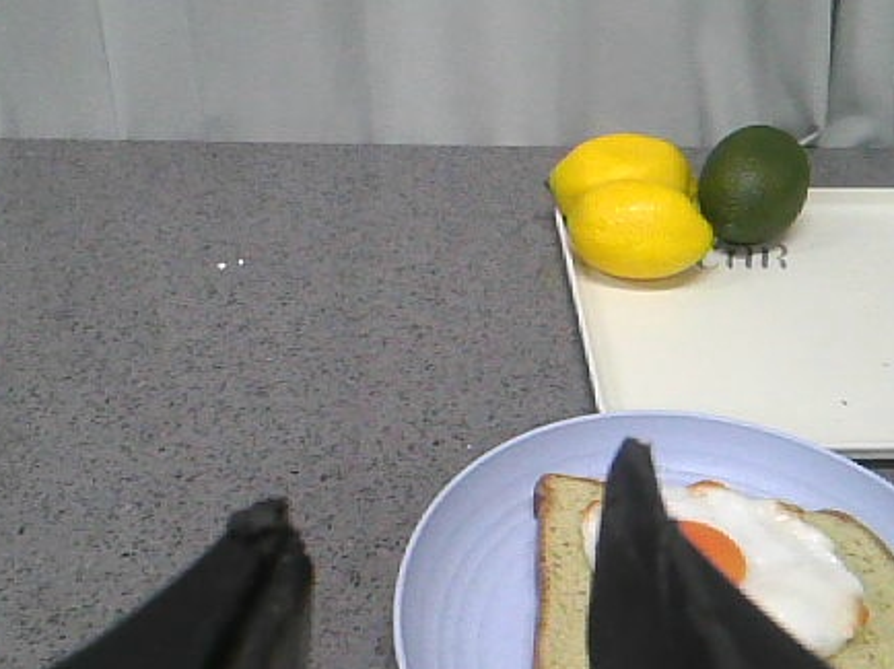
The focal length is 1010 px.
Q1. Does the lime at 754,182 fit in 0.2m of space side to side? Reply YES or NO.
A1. YES

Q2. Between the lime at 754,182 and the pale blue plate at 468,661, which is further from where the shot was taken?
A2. The lime

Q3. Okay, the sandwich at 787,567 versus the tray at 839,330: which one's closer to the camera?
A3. The sandwich

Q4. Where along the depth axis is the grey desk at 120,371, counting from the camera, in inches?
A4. Approx. 20in

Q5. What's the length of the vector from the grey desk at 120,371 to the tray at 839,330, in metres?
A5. Approx. 0.39m

